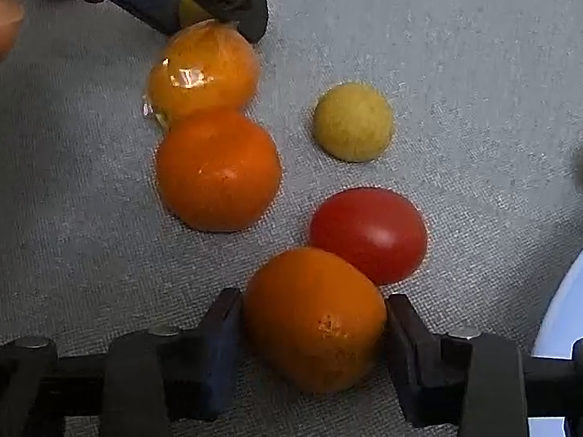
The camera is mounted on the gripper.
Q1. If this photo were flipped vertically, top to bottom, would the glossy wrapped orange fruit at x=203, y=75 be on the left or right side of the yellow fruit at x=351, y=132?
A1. Left.

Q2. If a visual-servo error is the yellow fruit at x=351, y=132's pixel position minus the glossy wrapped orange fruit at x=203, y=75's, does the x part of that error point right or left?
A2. Right.

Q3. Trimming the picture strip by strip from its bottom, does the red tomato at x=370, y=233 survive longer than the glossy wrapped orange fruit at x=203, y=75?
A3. No.

